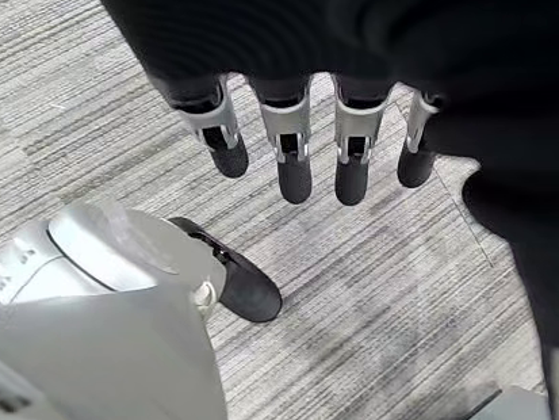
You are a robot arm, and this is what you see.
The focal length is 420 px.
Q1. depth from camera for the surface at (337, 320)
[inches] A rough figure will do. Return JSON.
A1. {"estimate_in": 20}

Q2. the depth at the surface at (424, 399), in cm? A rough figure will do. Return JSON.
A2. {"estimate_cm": 52}

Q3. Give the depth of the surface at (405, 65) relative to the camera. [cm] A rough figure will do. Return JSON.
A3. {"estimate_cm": 7}

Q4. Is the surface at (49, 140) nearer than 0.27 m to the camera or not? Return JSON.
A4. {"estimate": false}

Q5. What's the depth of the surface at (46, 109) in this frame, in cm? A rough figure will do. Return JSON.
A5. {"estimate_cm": 51}

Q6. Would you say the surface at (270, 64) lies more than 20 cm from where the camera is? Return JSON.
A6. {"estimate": false}

